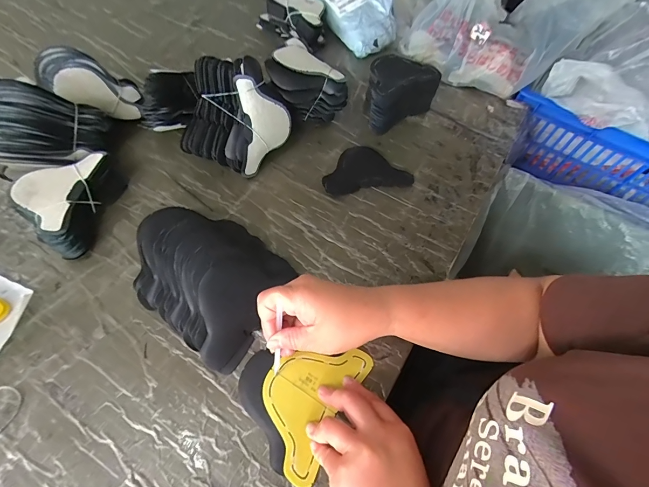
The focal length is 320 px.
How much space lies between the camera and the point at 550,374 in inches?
9.27

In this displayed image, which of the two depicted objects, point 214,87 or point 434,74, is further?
point 434,74

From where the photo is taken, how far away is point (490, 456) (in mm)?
226

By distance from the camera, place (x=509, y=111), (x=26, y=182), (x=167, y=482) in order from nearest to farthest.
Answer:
1. (x=167, y=482)
2. (x=26, y=182)
3. (x=509, y=111)

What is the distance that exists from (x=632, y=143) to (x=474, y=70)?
317 millimetres

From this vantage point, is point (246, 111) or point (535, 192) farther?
point (535, 192)

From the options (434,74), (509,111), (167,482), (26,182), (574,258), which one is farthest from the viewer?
(574,258)

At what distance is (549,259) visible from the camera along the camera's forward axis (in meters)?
0.767

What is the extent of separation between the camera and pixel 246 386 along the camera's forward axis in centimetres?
34.4

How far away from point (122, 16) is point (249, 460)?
0.869 m

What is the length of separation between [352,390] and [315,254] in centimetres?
18.0

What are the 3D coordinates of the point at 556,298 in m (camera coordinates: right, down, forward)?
(0.217, 0.052, 0.302)

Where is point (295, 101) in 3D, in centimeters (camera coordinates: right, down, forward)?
(-4.5, -22.3, 50.5)

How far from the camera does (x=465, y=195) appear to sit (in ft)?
1.664

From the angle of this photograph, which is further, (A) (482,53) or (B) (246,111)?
(A) (482,53)

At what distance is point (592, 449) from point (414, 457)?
128mm

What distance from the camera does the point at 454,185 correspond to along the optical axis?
20.30 inches

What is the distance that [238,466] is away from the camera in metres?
0.306

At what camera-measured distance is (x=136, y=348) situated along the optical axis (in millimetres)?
358

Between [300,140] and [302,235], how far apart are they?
0.199 m

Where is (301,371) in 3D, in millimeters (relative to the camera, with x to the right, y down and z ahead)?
(-25, 139, 349)

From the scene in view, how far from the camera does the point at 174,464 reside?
0.304 metres

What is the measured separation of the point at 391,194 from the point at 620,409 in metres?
0.360
